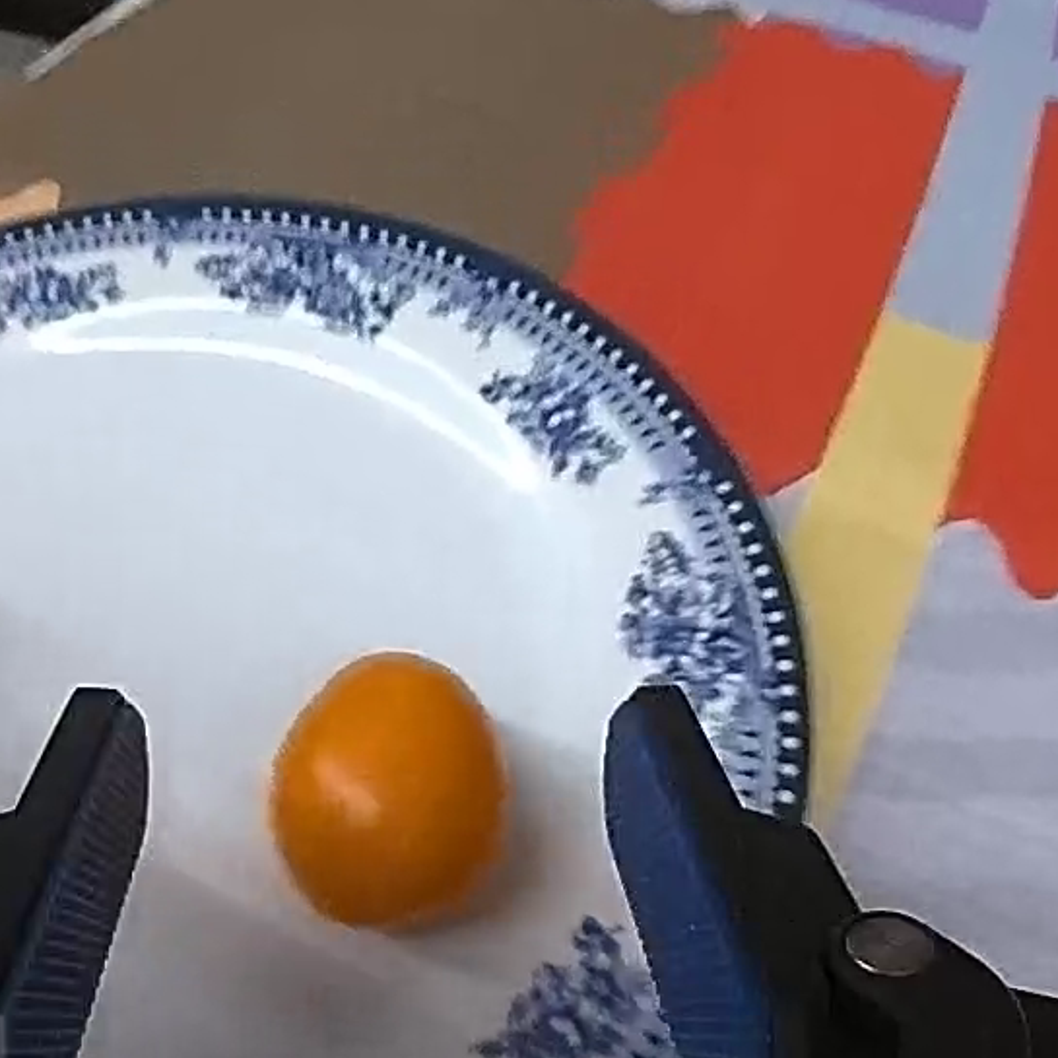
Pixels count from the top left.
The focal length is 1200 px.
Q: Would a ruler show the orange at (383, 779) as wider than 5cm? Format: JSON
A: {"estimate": false}
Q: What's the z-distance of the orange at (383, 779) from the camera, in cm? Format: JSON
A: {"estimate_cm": 14.0}
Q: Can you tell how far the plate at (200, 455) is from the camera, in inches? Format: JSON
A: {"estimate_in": 8.6}
